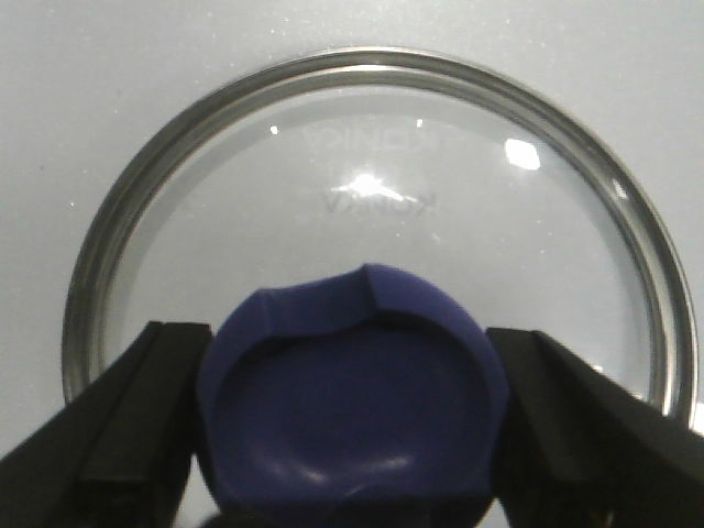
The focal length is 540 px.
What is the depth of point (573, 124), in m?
0.145
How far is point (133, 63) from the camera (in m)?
0.158
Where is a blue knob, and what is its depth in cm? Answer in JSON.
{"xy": [353, 387], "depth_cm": 9.1}
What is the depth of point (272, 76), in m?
0.153
